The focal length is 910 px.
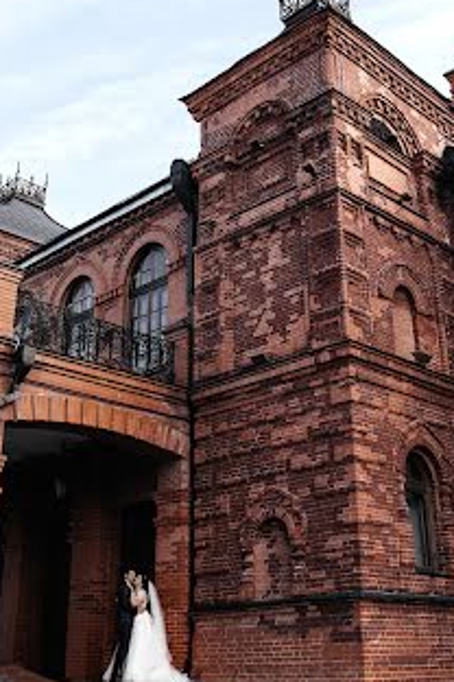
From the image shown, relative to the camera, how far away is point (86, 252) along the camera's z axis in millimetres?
19272

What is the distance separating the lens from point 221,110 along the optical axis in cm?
1629

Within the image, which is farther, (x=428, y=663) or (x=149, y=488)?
(x=149, y=488)

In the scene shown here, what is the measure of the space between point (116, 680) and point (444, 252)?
8.53 meters

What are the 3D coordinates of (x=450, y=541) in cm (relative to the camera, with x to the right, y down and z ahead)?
(330, 292, 1365)

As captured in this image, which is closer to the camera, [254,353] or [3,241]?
[254,353]

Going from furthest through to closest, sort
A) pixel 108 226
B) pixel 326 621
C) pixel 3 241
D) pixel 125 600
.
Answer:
pixel 3 241 > pixel 108 226 > pixel 125 600 > pixel 326 621

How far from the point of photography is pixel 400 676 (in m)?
11.9

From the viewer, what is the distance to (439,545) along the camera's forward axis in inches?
534

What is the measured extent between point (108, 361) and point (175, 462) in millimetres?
2520

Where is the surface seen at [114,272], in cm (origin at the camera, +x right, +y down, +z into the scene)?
(-227, -140, 1831)

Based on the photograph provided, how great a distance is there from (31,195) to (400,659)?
19.7m

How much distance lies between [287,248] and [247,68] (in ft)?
12.3

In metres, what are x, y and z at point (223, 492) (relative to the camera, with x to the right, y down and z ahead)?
(-0.04, 2.28, 14.14)

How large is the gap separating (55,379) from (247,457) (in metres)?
3.10

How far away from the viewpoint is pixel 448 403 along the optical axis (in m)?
14.5

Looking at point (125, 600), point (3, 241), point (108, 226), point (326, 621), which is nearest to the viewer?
point (326, 621)

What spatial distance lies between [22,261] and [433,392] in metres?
11.3

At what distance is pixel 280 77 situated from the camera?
15286 millimetres

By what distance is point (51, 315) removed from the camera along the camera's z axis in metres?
16.7

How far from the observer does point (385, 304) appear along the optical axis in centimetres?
1394

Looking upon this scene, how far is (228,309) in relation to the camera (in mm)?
15005

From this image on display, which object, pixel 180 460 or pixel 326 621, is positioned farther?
pixel 180 460
